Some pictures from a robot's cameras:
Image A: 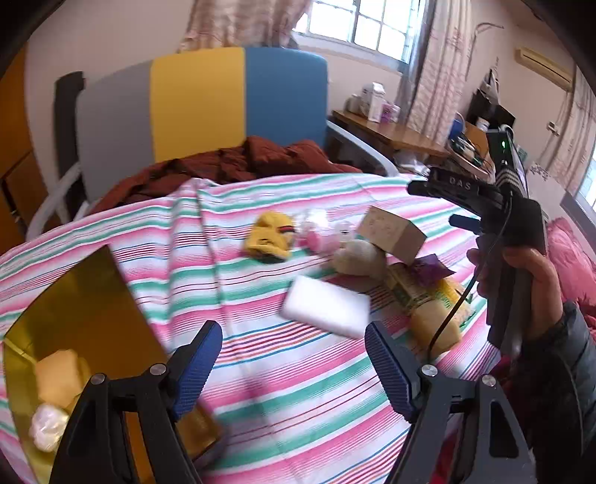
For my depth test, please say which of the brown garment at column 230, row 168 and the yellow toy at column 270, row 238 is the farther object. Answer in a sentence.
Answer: Out of the brown garment at column 230, row 168 and the yellow toy at column 270, row 238, the one further from the camera is the brown garment.
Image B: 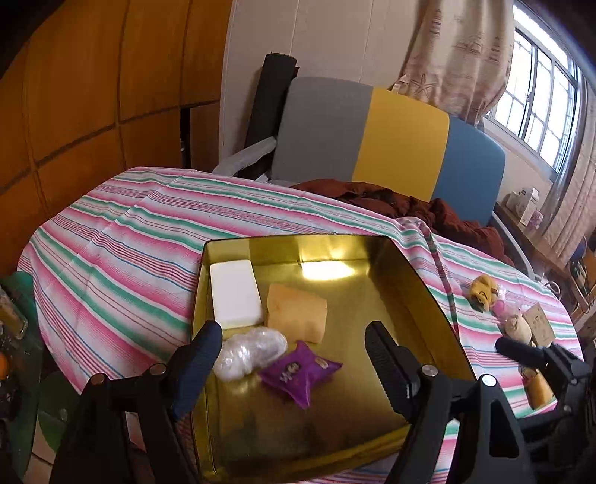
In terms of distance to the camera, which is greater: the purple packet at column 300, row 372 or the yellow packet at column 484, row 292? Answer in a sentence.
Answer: Of the purple packet at column 300, row 372 and the yellow packet at column 484, row 292, the more distant from the viewpoint is the yellow packet.
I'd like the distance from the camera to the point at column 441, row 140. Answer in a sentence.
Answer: The z-distance from the camera to the point at column 441, row 140 is 0.753m.
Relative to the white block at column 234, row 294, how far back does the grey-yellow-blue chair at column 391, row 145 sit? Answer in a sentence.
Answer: Relative to the white block at column 234, row 294, the grey-yellow-blue chair at column 391, row 145 is further back by 0.567m.
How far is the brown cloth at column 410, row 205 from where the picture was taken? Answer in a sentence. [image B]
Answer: The picture puts the brown cloth at column 410, row 205 at a depth of 0.843m.
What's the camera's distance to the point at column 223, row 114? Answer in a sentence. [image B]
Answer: The point at column 223, row 114 has a depth from the camera of 1.204m.
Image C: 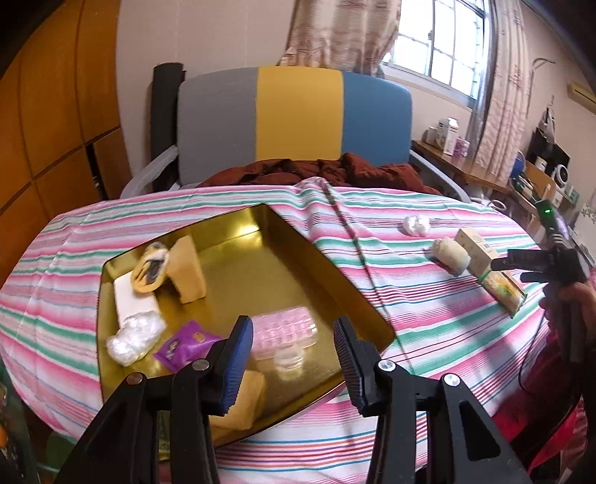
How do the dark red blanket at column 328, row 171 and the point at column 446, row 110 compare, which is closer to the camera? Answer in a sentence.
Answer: Weighing the dark red blanket at column 328, row 171 against the point at column 446, row 110 for camera distance, the nearer is the dark red blanket at column 328, row 171.
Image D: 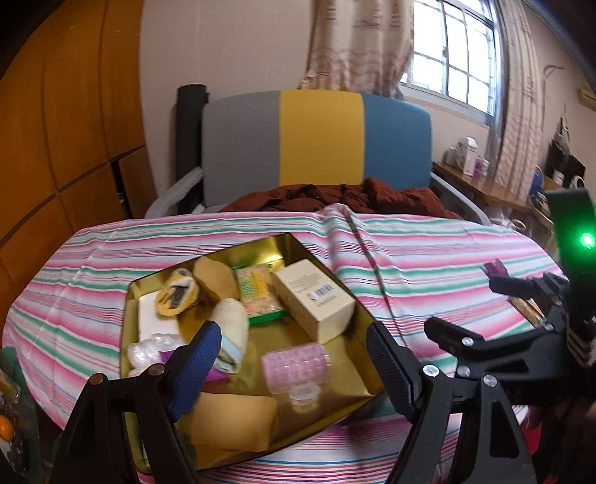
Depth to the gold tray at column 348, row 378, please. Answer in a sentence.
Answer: The camera sees the gold tray at column 348, row 378 at a depth of 0.228m.
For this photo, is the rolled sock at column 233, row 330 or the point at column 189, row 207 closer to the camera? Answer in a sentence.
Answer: Weighing the rolled sock at column 233, row 330 against the point at column 189, row 207 for camera distance, the nearer is the rolled sock at column 233, row 330.
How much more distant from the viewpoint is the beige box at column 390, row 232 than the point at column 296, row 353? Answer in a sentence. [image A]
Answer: The front-to-back separation from the point at column 296, row 353 back to the beige box at column 390, row 232 is 0.055m.
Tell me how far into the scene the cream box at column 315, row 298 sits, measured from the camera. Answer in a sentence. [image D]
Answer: The depth of the cream box at column 315, row 298 is 0.253m.
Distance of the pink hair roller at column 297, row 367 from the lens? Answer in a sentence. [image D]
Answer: The range from the camera to the pink hair roller at column 297, row 367 is 0.202m.
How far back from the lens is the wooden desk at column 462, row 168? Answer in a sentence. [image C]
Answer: The range from the camera to the wooden desk at column 462, row 168 is 0.878m.
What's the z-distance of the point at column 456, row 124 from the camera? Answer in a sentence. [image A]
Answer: The distance between the camera and the point at column 456, row 124 comes out to 1.287m.
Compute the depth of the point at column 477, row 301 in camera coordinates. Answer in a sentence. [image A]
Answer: The point at column 477, row 301 has a depth from the camera of 0.305m.
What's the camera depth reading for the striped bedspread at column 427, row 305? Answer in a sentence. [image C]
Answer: Looking through the camera, the striped bedspread at column 427, row 305 is about 0.284m away.
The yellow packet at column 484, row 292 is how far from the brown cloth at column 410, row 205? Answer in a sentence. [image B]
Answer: Taking depth into account, the brown cloth at column 410, row 205 and the yellow packet at column 484, row 292 are 0.627m apart.
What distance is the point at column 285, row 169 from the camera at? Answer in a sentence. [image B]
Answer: From where the picture was taken, the point at column 285, row 169 is about 1.025m away.
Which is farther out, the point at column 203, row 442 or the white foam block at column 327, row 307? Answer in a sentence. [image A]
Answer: Of the point at column 203, row 442 and the white foam block at column 327, row 307, the one farther from the camera is the white foam block at column 327, row 307.
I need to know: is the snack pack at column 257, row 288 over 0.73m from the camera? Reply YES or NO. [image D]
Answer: NO
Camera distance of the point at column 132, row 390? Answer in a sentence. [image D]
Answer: From where the picture was taken, the point at column 132, row 390 is about 0.059m away.
